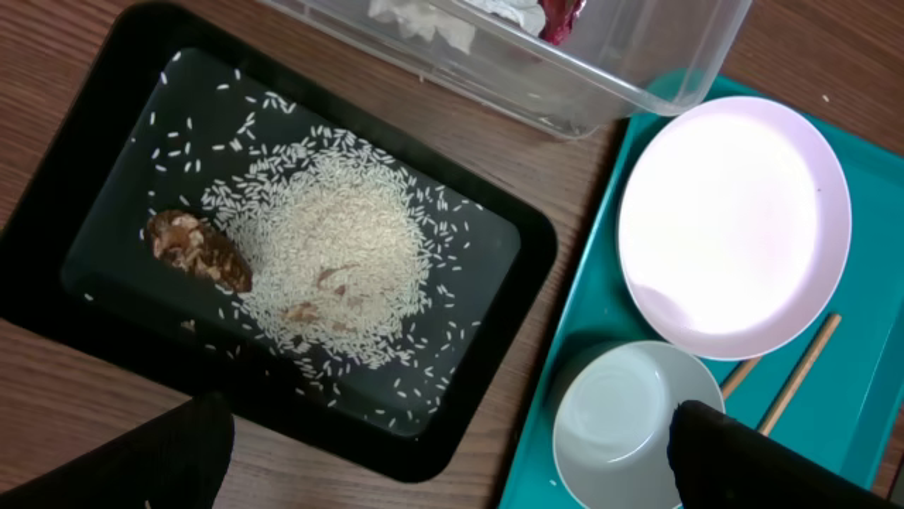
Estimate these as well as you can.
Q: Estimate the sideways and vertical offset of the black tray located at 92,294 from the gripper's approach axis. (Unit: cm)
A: You'd move 21.7 centimetres left and 6.9 centimetres down.
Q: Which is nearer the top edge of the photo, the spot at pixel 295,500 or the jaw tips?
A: The jaw tips are closer to the top edge than the spot at pixel 295,500.
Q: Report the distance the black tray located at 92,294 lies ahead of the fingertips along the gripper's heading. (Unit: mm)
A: Roughly 163 millimetres ahead of the tips.
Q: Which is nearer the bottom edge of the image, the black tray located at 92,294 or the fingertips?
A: The fingertips are closer to the bottom edge than the black tray located at 92,294.
